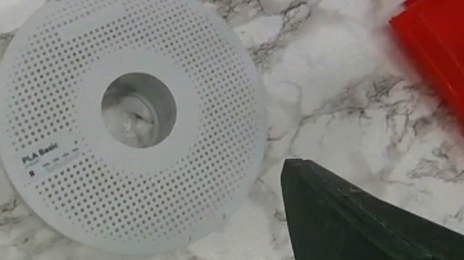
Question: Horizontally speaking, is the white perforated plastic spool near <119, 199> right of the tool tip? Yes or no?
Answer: No

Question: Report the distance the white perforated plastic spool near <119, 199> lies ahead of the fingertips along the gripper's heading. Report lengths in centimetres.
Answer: Around 9 centimetres forward.

